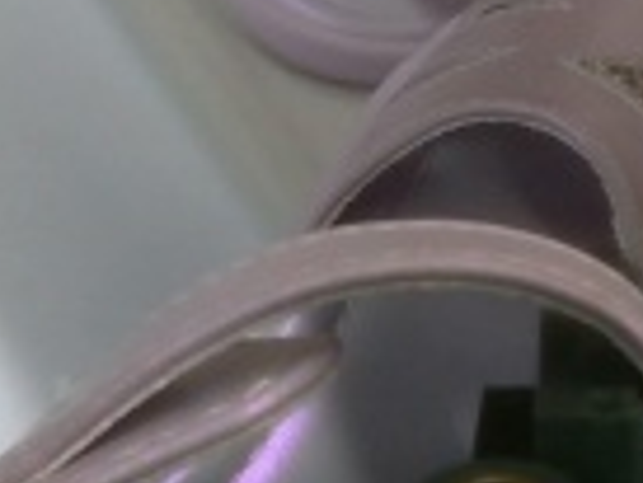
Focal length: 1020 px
Does the camera see the spot at column 340, row 119 at a greater distance than the spot at column 82, row 368? Format: JSON
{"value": true}

Along the viewing direction, how far away is the spot at column 7, row 424 (meters)? Format: JSON
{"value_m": 0.167}

Estimate depth: the spot at column 11, row 302. (in meters) Format: JSON
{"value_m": 0.178}

What's the distance to the spot at column 180, row 288 from the camera position (meters)? Format: JSON
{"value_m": 0.186}

Give me the depth of the spot at column 124, row 269. (in meters) Format: JSON
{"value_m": 0.186}

I need to know if the spot at column 138, row 96 is closer than 0.1m to the camera. Format: JSON
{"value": false}

